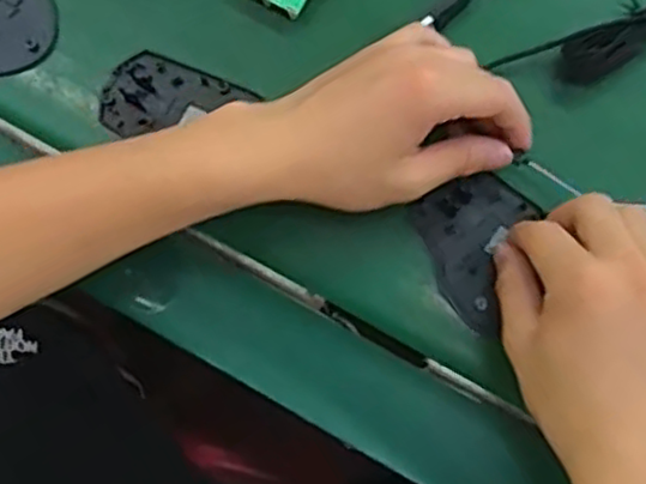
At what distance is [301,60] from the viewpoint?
47.1 cm

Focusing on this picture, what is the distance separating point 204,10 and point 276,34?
0.04m

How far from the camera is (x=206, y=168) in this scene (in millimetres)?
378

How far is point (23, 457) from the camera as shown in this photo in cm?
88.7

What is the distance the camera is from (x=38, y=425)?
0.89 m

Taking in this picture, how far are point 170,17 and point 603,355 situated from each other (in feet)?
1.01

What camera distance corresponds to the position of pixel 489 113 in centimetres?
38.5

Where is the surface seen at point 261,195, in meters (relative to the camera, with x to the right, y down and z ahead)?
(-0.030, -0.023, 0.391)

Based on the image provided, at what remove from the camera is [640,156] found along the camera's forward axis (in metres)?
0.45

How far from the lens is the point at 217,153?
381 millimetres

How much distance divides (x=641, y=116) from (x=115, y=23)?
1.036 feet

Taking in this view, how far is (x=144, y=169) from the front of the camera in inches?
14.96

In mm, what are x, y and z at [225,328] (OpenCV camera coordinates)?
(-52, 46, 432)

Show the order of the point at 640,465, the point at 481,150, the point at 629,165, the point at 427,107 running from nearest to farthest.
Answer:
the point at 640,465, the point at 427,107, the point at 481,150, the point at 629,165

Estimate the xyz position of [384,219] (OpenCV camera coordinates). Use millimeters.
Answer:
(34, -12, 434)

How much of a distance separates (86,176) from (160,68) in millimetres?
103

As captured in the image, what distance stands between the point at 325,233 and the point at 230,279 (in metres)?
0.06

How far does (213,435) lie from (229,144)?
0.61 m

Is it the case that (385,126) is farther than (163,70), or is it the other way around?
(163,70)

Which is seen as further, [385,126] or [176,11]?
[176,11]

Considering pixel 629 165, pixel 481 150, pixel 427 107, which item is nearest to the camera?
pixel 427 107

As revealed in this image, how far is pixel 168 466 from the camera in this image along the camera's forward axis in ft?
3.01

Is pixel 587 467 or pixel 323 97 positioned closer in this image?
pixel 587 467
